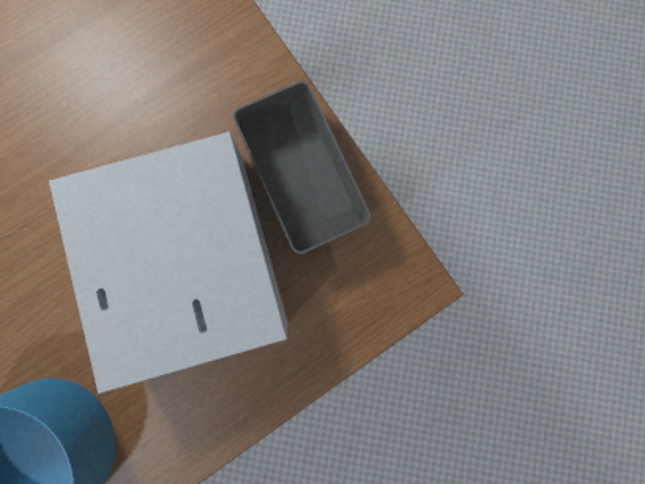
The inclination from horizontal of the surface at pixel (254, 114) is 88°.
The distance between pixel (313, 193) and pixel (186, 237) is 13.6cm.
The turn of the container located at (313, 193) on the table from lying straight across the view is 65°.
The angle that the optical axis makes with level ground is 85°.
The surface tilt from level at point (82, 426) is 89°.
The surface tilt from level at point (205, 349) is 0°.
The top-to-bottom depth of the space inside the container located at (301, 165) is 4.5cm.
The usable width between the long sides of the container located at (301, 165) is 7.0cm.
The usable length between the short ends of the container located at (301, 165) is 13.6cm.
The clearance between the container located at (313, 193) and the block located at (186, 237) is 0.7cm.
